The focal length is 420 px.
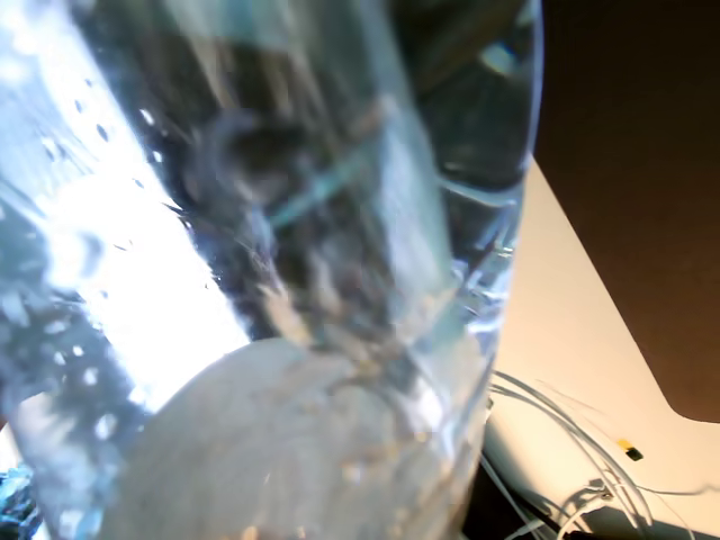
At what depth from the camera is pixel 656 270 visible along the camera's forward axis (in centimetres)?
18.2

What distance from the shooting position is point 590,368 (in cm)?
24.0

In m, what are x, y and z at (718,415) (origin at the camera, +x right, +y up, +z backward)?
(0.167, -0.054, -0.192)

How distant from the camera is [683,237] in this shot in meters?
0.166

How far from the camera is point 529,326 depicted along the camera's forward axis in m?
0.263

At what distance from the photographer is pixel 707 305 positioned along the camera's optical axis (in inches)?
6.76

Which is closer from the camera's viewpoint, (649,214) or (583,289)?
(649,214)

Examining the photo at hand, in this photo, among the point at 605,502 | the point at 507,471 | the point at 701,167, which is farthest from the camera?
the point at 507,471

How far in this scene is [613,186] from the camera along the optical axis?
0.179 metres

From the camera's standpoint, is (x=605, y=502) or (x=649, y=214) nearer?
(x=649, y=214)

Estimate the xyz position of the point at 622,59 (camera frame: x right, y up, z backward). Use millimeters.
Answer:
(99, 85, -153)

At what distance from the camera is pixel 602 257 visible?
19.9 cm

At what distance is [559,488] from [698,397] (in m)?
0.164

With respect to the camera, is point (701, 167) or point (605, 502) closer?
point (701, 167)

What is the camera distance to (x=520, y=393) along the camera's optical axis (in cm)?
30.6

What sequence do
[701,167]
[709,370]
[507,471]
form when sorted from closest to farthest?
[701,167] → [709,370] → [507,471]

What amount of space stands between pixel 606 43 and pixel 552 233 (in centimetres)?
8.6

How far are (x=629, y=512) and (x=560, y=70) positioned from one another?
0.267 m

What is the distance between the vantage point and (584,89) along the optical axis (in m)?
0.169

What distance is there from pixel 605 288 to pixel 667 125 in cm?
8.0

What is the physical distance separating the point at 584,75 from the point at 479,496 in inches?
14.80

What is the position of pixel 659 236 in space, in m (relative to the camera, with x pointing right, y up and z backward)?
(0.127, 0.024, -0.174)

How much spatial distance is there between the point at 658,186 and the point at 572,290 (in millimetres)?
70
